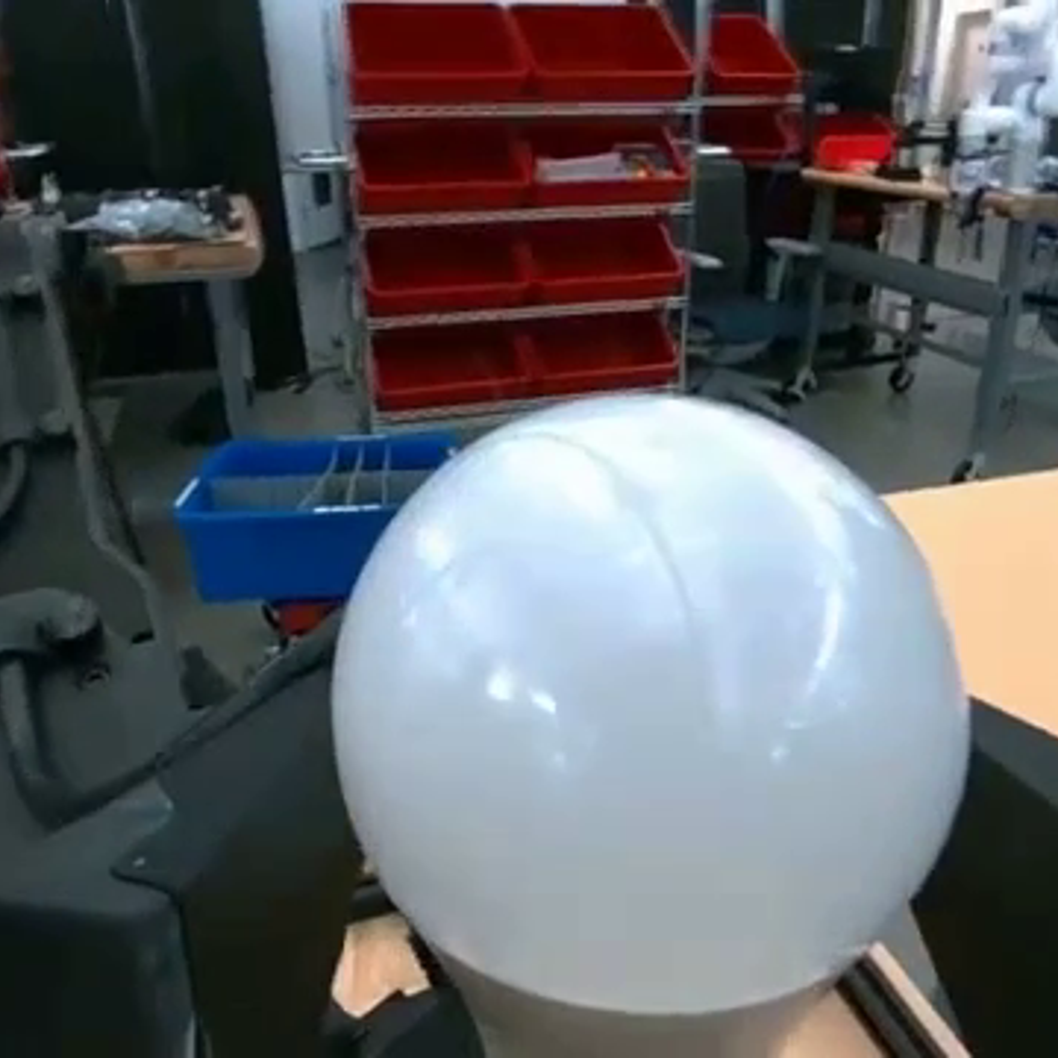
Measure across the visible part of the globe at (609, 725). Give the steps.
Real size ≈ 5.1 cm
Opposite edges: (333, 725), (968, 725)
Size in the image = 968 - 333 = 635 px
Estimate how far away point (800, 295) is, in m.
4.086
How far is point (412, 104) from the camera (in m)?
3.044
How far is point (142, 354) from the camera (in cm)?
348.4
